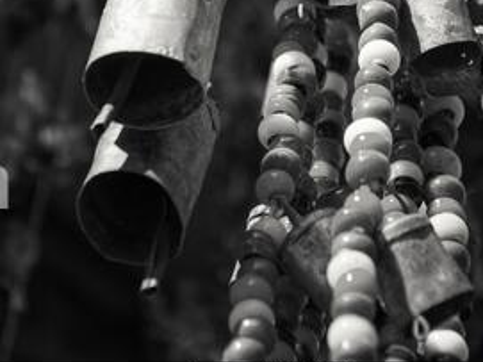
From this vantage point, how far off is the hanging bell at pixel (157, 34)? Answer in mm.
909 mm
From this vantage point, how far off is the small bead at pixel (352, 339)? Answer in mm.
846 mm
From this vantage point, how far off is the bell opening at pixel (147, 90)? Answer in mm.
927 mm
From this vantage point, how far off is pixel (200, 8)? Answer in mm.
929 mm
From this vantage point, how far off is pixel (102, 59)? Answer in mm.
915 mm
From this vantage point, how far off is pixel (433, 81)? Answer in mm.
979 mm
